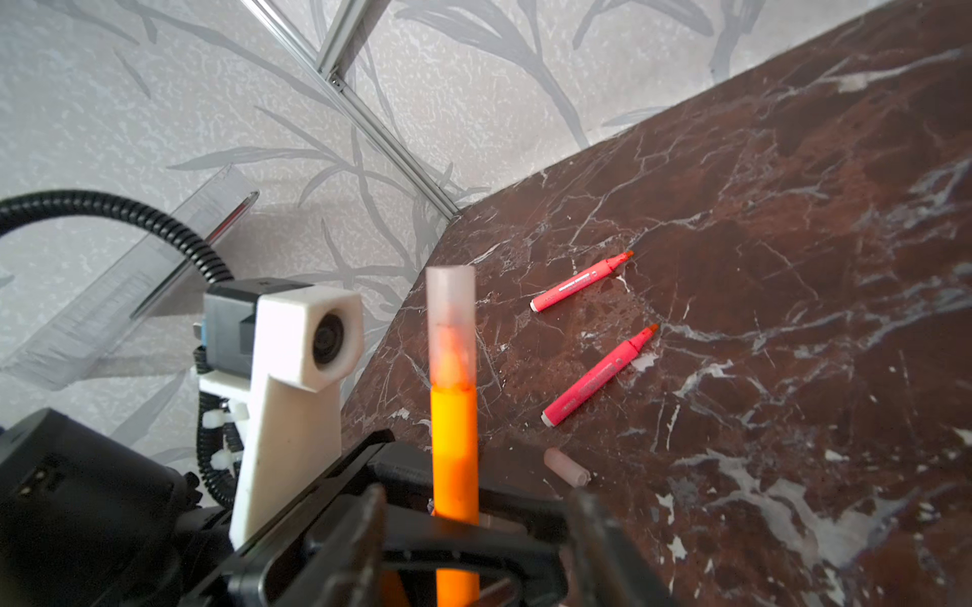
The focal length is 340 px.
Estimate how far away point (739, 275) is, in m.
0.269
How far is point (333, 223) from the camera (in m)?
0.728
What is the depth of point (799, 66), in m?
0.349
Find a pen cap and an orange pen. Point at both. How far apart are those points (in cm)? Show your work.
Pen cap: pixel (460, 346), depth ≈ 11.1 cm
Orange pen: pixel (457, 471), depth ≈ 11.5 cm
Difference in the image plane ≈ 3.9 cm
Depth difference = 11.5 - 11.1 = 0.4 cm
Straight-line distance = √(difference in the image plane² + depth difference²) = √(3.9² + 0.4²) = 3.9 cm
